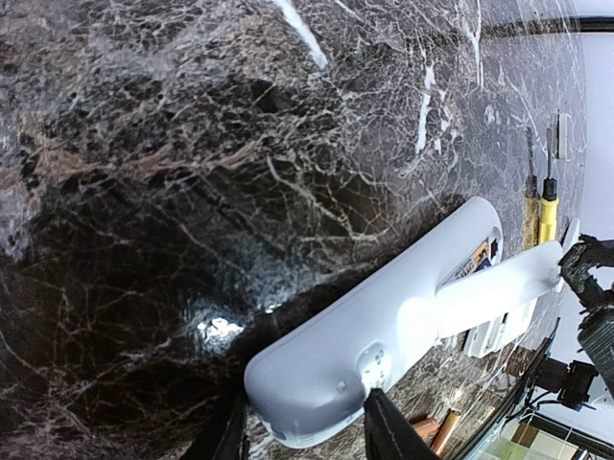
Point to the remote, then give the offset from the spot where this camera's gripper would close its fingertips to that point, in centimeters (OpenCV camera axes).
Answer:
(384, 327), offset (2.5, -2.4, 0.6)

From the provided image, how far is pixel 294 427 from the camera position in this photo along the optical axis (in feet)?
0.273

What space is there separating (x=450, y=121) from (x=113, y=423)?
0.558 feet

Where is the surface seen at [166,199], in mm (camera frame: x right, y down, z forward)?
(-30, -7, 71)

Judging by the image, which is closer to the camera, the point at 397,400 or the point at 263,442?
the point at 263,442

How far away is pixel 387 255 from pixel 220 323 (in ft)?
0.221

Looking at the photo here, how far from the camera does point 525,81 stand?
0.194 m

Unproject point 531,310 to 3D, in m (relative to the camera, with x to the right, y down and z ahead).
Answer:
(0.220, 0.075, 0.251)

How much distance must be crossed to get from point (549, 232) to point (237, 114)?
0.315 m

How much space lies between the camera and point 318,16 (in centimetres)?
8.4

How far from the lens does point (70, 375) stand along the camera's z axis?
0.205ft

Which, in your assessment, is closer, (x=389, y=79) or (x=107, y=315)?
(x=107, y=315)

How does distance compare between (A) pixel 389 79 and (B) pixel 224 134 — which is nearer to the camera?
(B) pixel 224 134

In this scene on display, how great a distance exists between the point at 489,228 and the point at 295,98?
0.364 feet

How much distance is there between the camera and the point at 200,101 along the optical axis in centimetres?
7.1

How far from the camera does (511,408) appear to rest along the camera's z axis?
446 millimetres

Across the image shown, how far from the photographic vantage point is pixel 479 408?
28.2 cm

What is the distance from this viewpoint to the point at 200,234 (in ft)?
0.256
